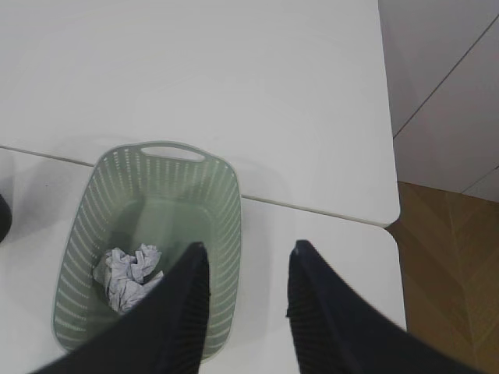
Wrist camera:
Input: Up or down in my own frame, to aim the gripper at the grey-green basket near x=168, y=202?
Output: down
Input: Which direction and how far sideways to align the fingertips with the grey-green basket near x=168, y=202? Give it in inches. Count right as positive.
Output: -3.6
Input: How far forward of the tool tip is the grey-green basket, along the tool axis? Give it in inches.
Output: 12.4
